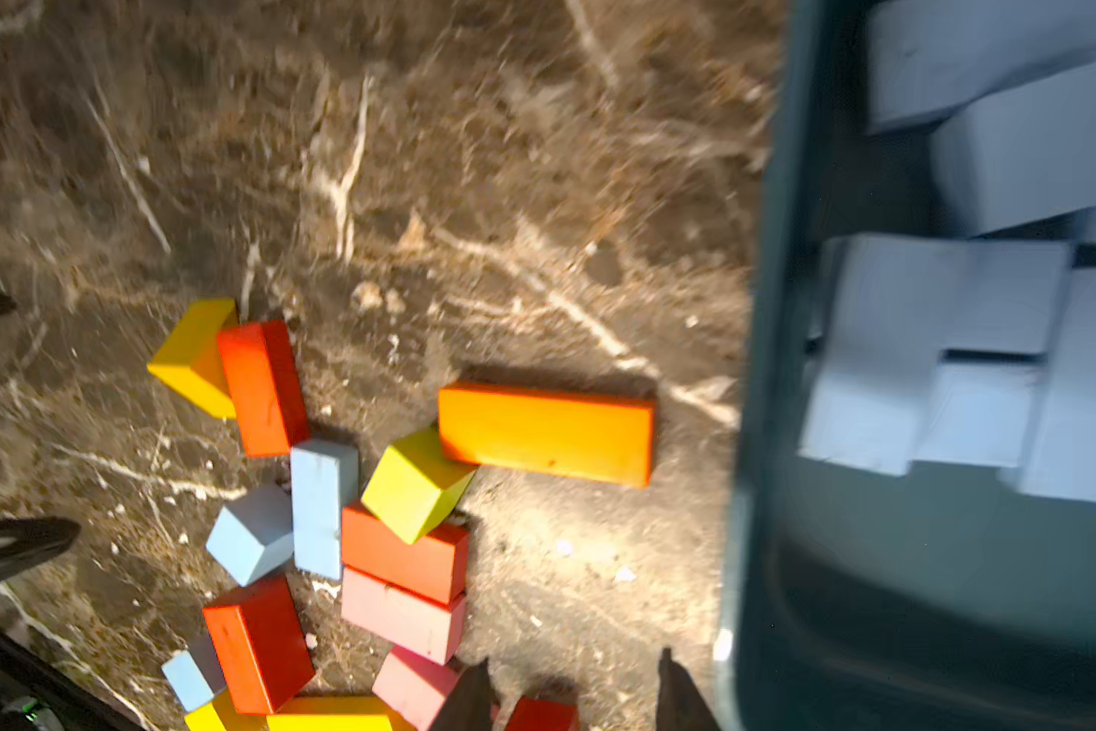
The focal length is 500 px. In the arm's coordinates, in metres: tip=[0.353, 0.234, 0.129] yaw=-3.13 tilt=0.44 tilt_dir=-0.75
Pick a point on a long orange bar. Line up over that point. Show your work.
Long orange bar: pixel (574, 435)
Going straight down, the gripper lands at: (658, 491)
Error right in the picture: about -0.032 m
Error up in the picture: about 0.022 m
Picture right, in the arm's axes = (cos(yaw), sin(yaw)) = (cos(-3.13), sin(-3.13)) = (-1.000, -0.012)
Picture up, in the arm's axes = (-sin(yaw), cos(yaw)) = (0.012, -1.000)
Move = error right * picture right + error up * picture up = -0.032 * (-1.000, -0.012) + 0.022 * (0.012, -1.000) = (0.032, -0.022) m
Target = tip + move = (0.353, 0.234) + (0.032, -0.022) = (0.385, 0.212) m
Length of the move = sqrt(0.032^2 + (-0.022)^2) = 0.039 m
Lined up already (within 0.02 m)? 0.039 >= 0.02, so no
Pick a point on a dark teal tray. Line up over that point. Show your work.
Dark teal tray: pixel (976, 671)
Going straight down, the gripper lands at: (658, 491)
Error right in the picture: about 0.111 m
Error up in the picture: about -0.048 m
Picture right, in the arm's axes = (cos(yaw), sin(yaw)) = (cos(-3.13), sin(-3.13)) = (-1.000, -0.012)
Picture up, in the arm's axes = (-sin(yaw), cos(yaw)) = (0.012, -1.000)
Move = error right * picture right + error up * picture up = 0.111 * (-1.000, -0.012) + (-0.048) * (0.012, -1.000) = (-0.112, 0.047) m
Target = tip + move = (0.353, 0.234) + (-0.112, 0.047) = (0.241, 0.281) m
Length of the move = sqrt((-0.112)^2 + 0.047^2) = 0.121 m
Lined up already (within 0.02 m)? 0.121 >= 0.02, so no
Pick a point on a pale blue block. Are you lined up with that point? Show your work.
Pale blue block: pixel (251, 537)
Going straight down, the gripper lands at: (658, 491)
Error right in the picture: about -0.189 m
Error up in the picture: about -0.035 m
Picture right, in the arm's axes = (cos(yaw), sin(yaw)) = (cos(-3.13), sin(-3.13)) = (-1.000, -0.012)
Picture up, in the arm's axes = (-sin(yaw), cos(yaw)) = (0.012, -1.000)
Move = error right * picture right + error up * picture up = -0.189 * (-1.000, -0.012) + (-0.035) * (0.012, -1.000) = (0.189, 0.037) m
Target = tip + move = (0.353, 0.234) + (0.189, 0.037) = (0.542, 0.271) m
Length of the move = sqrt(0.189^2 + 0.037^2) = 0.193 m
Lined up (within 0.02 m)? 0.193 >= 0.02, so no
